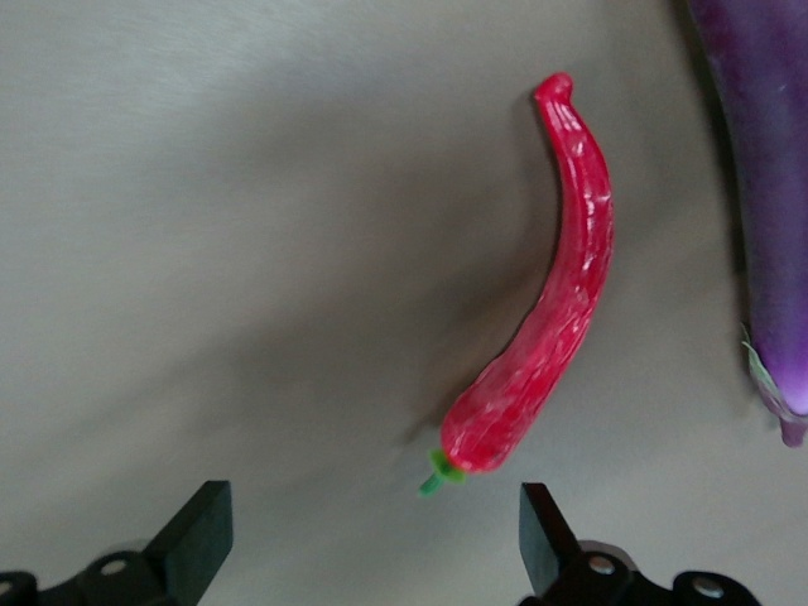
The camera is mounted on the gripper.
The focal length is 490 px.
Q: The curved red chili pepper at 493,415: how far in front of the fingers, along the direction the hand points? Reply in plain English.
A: The forward distance from the fingertips along the gripper's pointing direction to the curved red chili pepper at 493,415 is 0.04 metres.
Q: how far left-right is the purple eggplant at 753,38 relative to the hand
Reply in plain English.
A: The side offset from the fingertips to the purple eggplant at 753,38 works out to 0.12 metres right.
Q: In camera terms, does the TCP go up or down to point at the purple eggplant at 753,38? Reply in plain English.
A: In this camera frame, the fingers aim at the purple eggplant at 753,38 once they move up.
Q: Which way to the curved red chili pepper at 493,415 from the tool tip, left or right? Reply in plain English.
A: For alignment with the curved red chili pepper at 493,415, the direction of travel is right.
